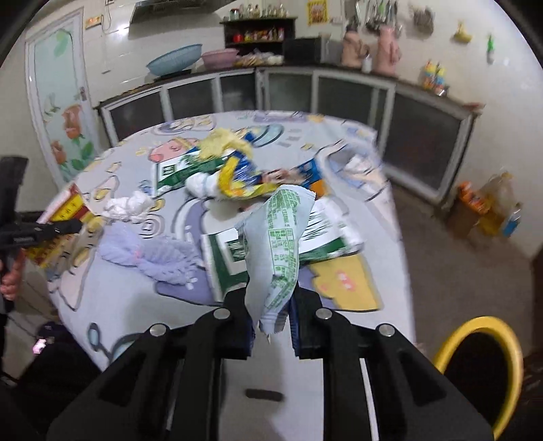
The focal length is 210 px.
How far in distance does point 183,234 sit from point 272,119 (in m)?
0.511

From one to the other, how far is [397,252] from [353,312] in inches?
4.72

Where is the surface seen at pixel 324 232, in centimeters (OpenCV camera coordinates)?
(6.1, 1.4, 23.4)

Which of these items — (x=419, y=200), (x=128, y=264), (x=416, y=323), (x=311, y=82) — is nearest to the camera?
(x=128, y=264)

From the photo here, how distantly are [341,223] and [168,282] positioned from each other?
209 millimetres

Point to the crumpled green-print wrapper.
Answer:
(280, 237)

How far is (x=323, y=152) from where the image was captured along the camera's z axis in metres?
0.432

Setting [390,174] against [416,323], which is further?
[390,174]

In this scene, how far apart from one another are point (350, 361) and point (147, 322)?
0.193 m

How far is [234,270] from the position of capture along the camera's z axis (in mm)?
195

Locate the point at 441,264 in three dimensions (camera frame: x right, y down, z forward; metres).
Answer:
(0.872, 0.224, 0.791)

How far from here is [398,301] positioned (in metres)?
0.185

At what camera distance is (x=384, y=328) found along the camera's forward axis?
0.065 m

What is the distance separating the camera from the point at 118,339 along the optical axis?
0.142m

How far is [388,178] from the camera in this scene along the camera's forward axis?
1190 mm

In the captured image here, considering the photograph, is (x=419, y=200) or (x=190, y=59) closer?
(x=419, y=200)

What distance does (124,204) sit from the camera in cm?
25.8

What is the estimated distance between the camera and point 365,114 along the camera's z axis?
3.572ft
